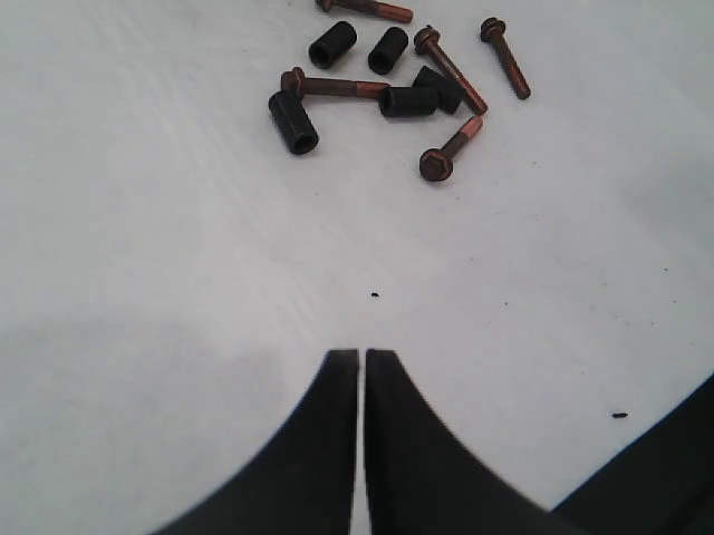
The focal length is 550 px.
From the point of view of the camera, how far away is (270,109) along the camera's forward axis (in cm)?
32.0

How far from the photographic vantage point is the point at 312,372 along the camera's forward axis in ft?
0.805

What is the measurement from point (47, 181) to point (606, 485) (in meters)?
0.296

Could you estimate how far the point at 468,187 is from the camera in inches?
13.68

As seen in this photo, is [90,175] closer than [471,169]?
Yes

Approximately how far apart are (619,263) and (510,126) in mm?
122

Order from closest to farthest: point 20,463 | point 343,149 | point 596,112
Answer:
1. point 20,463
2. point 343,149
3. point 596,112

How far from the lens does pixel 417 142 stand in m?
0.359

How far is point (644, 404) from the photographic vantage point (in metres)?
0.290

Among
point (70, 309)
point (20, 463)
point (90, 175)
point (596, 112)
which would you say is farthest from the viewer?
point (596, 112)

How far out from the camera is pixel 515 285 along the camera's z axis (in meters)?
0.311

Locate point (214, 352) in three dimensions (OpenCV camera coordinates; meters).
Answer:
(-0.062, 0.047, 0.237)

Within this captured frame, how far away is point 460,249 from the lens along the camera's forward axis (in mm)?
315

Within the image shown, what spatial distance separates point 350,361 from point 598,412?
216mm

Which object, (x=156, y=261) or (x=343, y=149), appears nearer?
(x=156, y=261)

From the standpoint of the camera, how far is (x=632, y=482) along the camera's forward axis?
0.260 meters

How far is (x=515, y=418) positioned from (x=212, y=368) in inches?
5.61

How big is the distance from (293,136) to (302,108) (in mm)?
22

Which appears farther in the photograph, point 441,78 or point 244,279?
point 441,78

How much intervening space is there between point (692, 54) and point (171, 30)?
47.5cm

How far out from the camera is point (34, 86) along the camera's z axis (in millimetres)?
292

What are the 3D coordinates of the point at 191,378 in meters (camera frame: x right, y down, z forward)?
(-0.069, 0.056, 0.228)

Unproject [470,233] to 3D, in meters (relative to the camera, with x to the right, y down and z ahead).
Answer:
(0.066, -0.006, 0.325)
